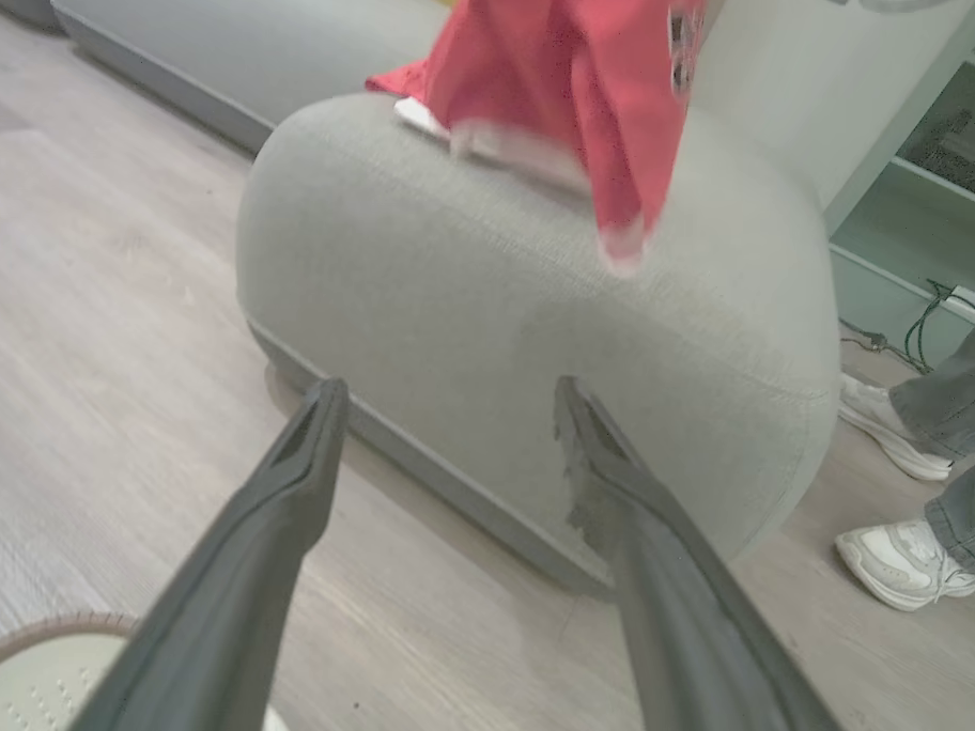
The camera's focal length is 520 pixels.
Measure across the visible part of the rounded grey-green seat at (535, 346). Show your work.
True size ≈ 56.7 cm
Edges: (252, 330), (839, 364)
Size in the image = √((839 − 252)² + (364 − 330)²) = 588 px
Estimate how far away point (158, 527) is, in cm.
50.1
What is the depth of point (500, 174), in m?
0.461
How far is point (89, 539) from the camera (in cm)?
47.3
